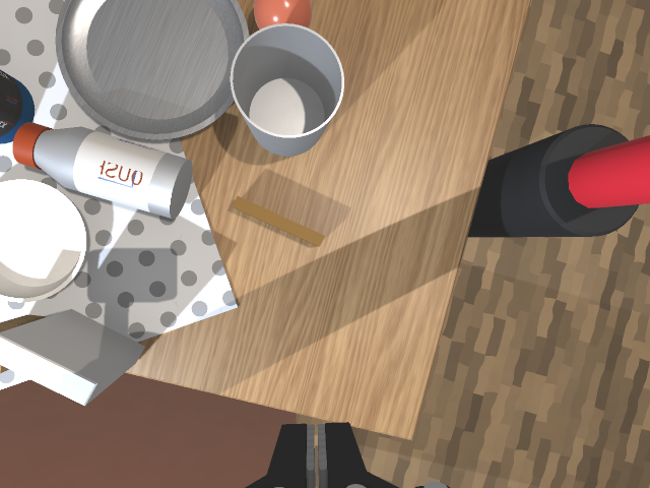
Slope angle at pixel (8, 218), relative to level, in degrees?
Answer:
about 0 deg
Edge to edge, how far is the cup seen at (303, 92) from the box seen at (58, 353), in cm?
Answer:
about 17 cm
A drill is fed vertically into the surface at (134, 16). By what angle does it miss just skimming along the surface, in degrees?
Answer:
about 90 deg
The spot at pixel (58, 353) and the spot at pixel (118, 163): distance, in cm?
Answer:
about 12 cm
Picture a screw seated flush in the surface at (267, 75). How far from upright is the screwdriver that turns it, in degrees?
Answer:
about 87 deg
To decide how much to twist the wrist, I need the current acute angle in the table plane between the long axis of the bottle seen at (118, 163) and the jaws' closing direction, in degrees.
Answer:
about 18 deg
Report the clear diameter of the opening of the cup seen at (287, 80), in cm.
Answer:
about 7 cm
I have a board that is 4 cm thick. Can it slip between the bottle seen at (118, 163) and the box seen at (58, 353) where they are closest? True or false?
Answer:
true
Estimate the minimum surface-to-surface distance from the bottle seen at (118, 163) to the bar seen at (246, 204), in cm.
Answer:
about 4 cm
